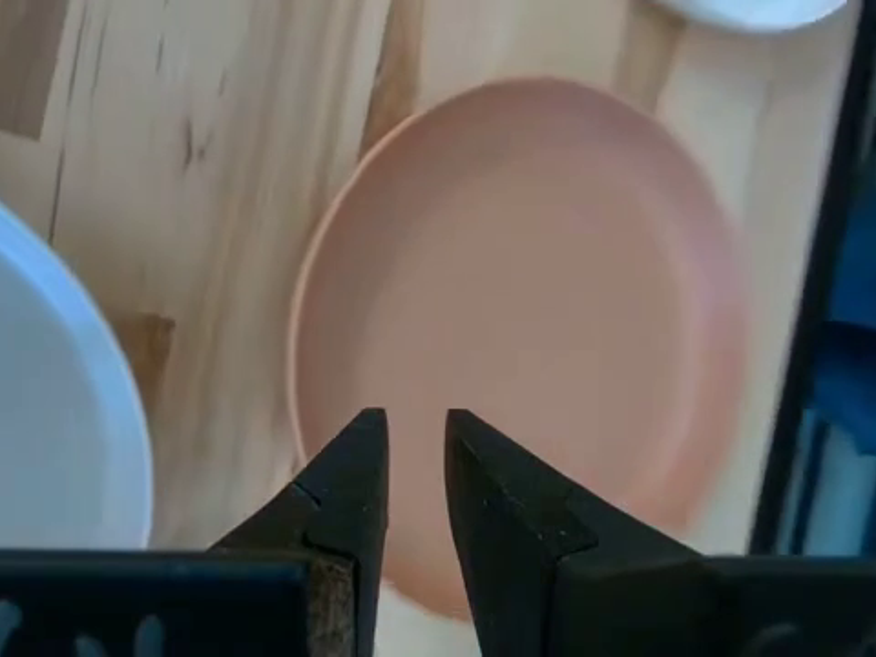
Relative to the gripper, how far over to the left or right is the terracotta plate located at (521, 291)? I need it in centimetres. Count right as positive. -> +4.6
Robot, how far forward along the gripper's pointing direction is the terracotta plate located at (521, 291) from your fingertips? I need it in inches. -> 4.5
